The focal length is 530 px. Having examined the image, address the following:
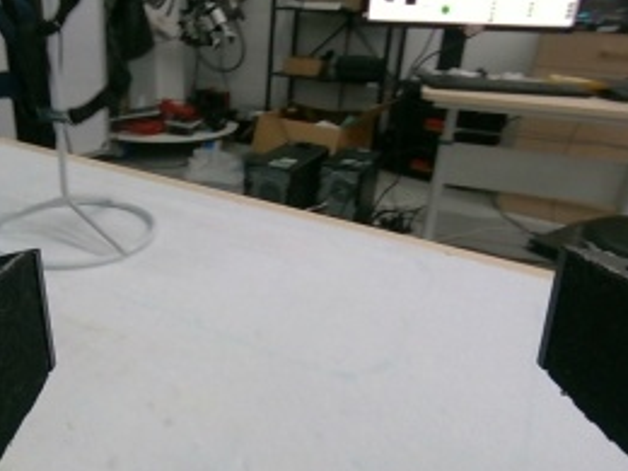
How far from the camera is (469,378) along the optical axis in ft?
0.98

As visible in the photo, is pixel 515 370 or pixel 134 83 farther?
pixel 134 83

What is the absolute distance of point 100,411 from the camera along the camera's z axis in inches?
9.29

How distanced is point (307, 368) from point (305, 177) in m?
1.51

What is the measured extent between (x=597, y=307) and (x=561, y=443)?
0.690 feet

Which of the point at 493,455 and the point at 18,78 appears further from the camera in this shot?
the point at 18,78

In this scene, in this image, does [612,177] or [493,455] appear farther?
[612,177]

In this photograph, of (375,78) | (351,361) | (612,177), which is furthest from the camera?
(375,78)

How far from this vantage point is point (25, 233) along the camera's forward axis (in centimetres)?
40.3

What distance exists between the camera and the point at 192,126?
116.83 inches

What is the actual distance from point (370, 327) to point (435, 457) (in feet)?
0.34

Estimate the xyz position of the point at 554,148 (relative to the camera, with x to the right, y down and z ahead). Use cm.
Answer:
(100.3, -36.7, 239.2)

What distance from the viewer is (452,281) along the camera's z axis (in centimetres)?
40.7

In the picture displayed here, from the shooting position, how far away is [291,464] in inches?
8.86

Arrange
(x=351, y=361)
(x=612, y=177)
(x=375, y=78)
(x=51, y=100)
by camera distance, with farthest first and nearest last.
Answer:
(x=375, y=78) → (x=612, y=177) → (x=51, y=100) → (x=351, y=361)

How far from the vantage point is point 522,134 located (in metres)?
2.43

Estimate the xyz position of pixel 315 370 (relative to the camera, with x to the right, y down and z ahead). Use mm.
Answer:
(0, 74, 287)

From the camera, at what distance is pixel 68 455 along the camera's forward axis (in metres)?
0.21

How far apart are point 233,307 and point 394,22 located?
1544 mm

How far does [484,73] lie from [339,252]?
1.49 m

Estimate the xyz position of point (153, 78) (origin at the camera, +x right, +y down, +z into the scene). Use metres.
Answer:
(-0.947, -0.926, 3.009)

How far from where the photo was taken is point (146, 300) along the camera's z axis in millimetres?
332

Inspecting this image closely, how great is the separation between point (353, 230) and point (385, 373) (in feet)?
0.71
